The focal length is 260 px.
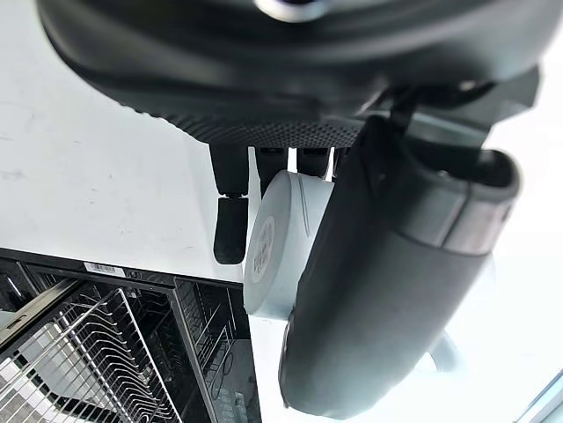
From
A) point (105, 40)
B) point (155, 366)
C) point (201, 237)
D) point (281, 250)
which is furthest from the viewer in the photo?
point (155, 366)

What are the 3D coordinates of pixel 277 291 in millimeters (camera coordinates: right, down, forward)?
(-6, 24, 93)

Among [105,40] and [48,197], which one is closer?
[105,40]

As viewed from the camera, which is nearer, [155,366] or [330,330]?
[330,330]

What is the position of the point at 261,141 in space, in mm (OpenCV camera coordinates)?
(-12, -30, 95)

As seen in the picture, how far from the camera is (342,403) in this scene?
5.9cm

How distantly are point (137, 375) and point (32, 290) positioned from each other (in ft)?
0.735

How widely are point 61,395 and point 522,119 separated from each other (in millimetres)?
935

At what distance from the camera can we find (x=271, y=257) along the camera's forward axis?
0.326 feet

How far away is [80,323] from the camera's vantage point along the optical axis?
393mm

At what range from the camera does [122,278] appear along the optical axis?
338mm

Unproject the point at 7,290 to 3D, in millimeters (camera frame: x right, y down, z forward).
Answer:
(-473, 108, 421)

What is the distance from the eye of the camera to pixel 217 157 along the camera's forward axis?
120 millimetres

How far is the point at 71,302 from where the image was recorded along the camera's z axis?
0.349 meters

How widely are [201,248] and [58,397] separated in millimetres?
677

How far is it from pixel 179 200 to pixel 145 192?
0.034 metres

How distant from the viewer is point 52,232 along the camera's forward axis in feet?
1.020

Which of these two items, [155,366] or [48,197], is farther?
[155,366]

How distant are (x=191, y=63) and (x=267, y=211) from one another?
0.247 ft

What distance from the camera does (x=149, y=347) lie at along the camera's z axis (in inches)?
17.29

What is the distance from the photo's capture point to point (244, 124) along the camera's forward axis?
81mm

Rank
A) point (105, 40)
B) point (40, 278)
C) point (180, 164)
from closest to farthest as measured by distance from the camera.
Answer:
point (105, 40) → point (180, 164) → point (40, 278)

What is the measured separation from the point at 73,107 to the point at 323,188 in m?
0.236
